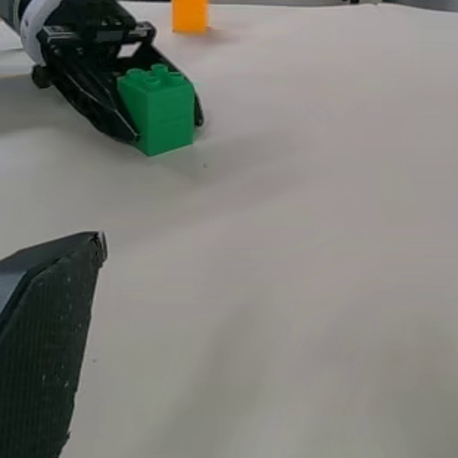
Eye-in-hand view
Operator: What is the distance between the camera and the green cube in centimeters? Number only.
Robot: 32.2
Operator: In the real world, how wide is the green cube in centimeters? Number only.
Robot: 3.7
